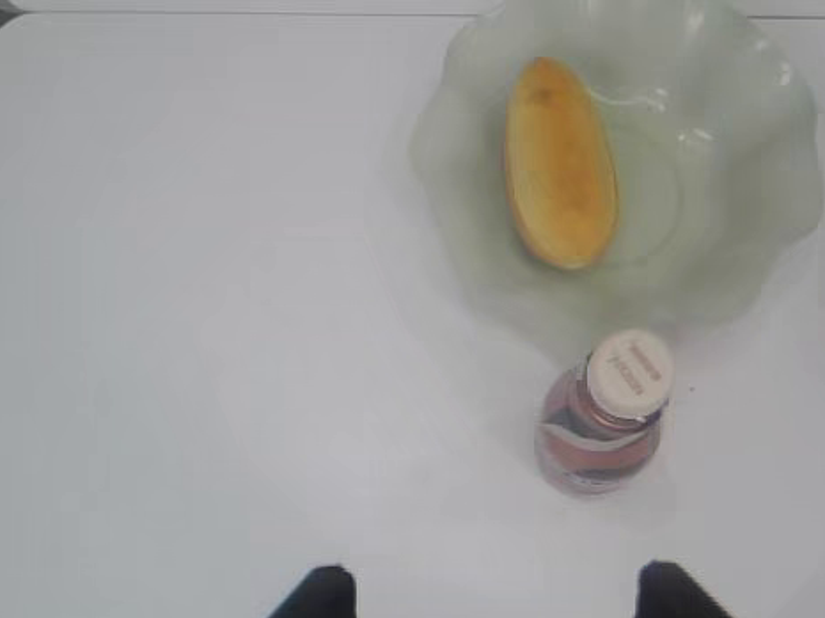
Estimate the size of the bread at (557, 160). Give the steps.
Real size: about 11.7 cm
Endpoints: (545, 57), (571, 268)
Size in the image = sqrt((571 - 545)^2 + (268 - 57)^2) = 213 px
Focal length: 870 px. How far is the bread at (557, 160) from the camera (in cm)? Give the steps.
Distance from the camera = focal length * real size / size in the image = 870 * 11.7 / 213 = 47.8 cm
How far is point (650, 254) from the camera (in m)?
0.507
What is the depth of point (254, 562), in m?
0.470
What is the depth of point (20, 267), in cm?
51.2
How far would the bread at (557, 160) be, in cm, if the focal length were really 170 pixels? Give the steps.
Distance from the camera = focal length * real size / size in the image = 170 * 11.7 / 213 = 9.3 cm
